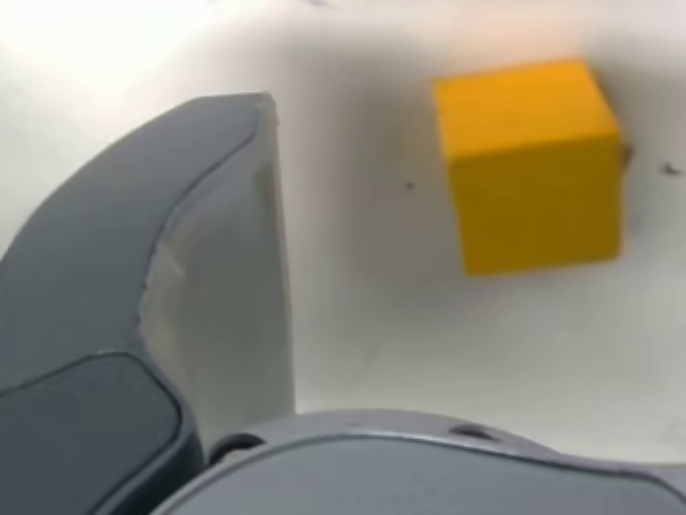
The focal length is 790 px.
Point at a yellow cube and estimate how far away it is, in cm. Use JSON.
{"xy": [528, 131], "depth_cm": 18.8}
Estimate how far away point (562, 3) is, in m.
0.204
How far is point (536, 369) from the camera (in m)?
0.281
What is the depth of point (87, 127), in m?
0.242
